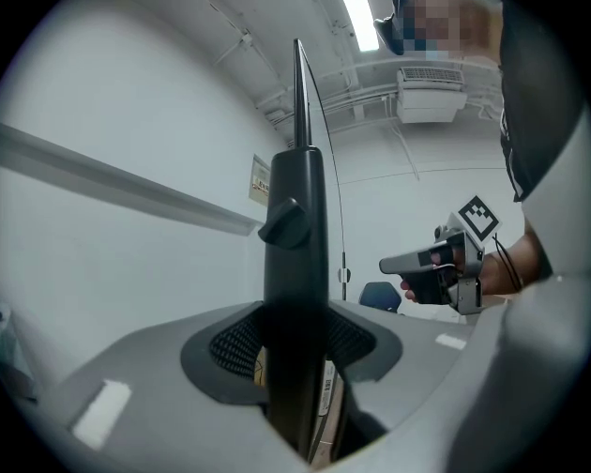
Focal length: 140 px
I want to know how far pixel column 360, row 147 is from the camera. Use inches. It's about 71.3 in away.
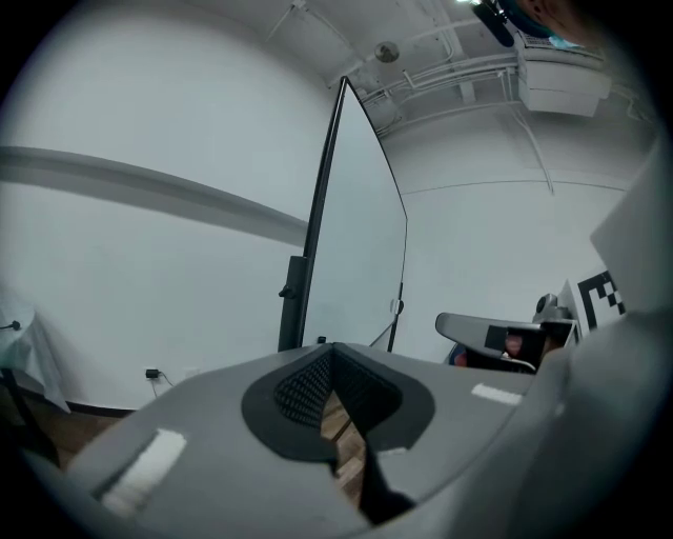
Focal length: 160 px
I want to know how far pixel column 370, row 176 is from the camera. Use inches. It's about 19.3 in away.
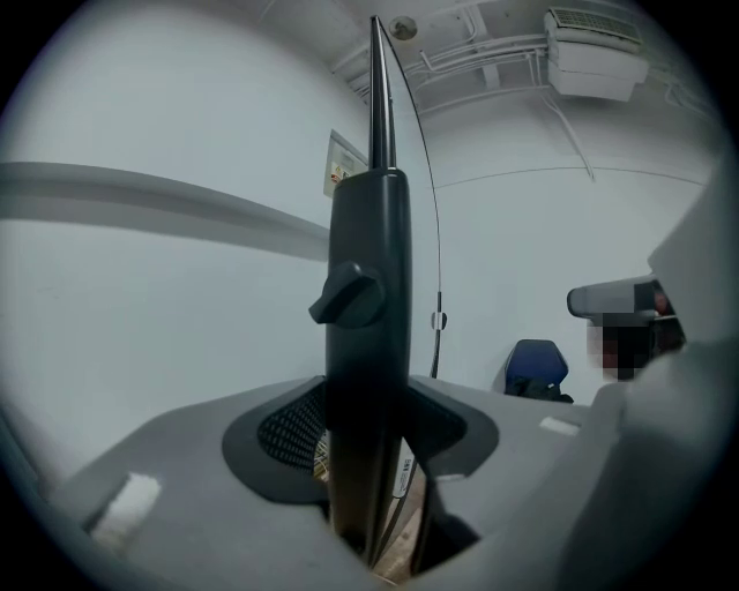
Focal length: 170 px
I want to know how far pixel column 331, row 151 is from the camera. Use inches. It's about 37.8 in away.
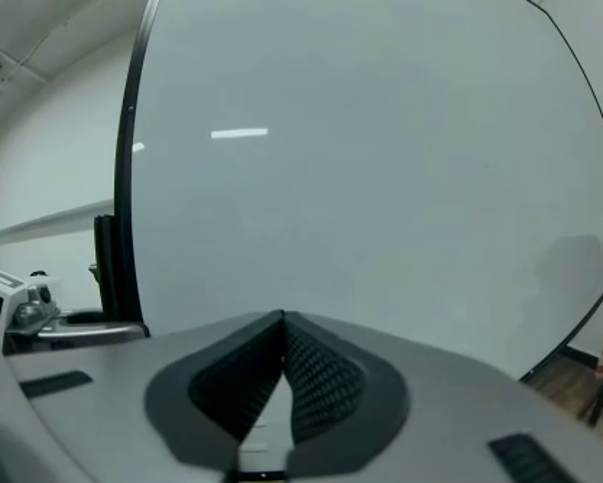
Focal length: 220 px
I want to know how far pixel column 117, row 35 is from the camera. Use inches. It's about 38.2 in away.
